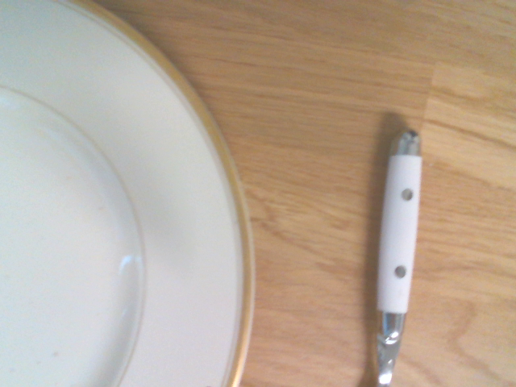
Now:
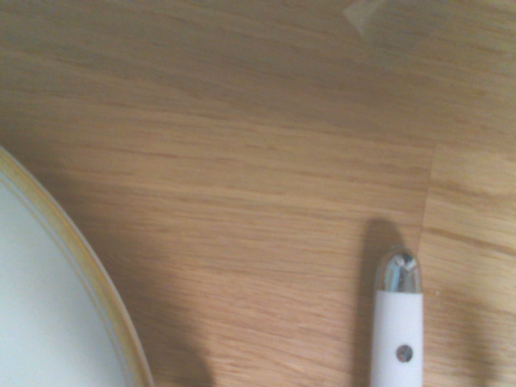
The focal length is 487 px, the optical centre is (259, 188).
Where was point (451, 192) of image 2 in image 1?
[445, 95]
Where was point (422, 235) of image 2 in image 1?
[423, 124]
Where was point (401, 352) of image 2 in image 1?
[404, 193]
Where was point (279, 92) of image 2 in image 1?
[328, 22]
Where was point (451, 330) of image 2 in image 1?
[439, 190]
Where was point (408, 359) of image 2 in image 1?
[409, 198]
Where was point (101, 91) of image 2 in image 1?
[206, 18]
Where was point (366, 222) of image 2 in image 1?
[385, 114]
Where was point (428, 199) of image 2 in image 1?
[429, 99]
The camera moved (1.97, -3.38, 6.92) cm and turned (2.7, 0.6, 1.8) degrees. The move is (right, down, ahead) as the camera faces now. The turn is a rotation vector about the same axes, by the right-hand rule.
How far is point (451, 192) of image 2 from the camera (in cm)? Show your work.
Match in image 1: (445, 95)
Lens distortion: small
With the camera's turn undone = (445, 95) rotated by (-2.7, -0.6, -1.8) degrees = (435, 113)
Disparity in y = 113 - 192 = -79 px
Pixels from centre = 113 - 188 = -75 px
Depth = (focal length * move down - pixels from centre * move ahead) / disparity = (487 * (-3.38) - (-75) * 6.92) / (-79) = (-1646.06 - (-519)) / (-79) = -1127.06 / (-79) = 14.3 cm
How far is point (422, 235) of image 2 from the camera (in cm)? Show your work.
Match in image 1: (423, 124)
Lens distortion: small
With the camera's turn undone = (423, 124) rotated by (-2.7, -0.6, -1.8) degrees = (415, 142)
Disparity in y = 142 - 235 = -93 px
Pixels from centre = 142 - 188 = -46 px
Depth = (focal length * move down - pixels from centre * move ahead) / disparity = (487 * (-3.38) - (-46) * 6.92) / (-93) = (-1646.06 - (-318.32)) / (-93) = -1327.74 / (-93) = 14.3 cm
